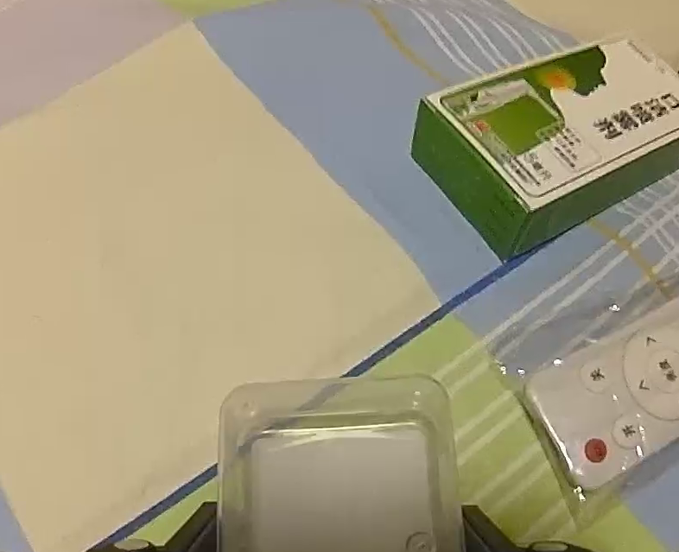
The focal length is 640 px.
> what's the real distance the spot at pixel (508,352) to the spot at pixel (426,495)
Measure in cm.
~6.5 centimetres
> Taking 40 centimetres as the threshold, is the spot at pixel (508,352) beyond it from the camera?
no
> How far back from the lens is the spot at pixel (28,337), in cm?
~18.6 centimetres
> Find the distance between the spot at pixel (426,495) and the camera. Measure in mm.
~140 millimetres
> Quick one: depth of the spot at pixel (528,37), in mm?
~277 millimetres
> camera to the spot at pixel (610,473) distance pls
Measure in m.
~0.163 metres
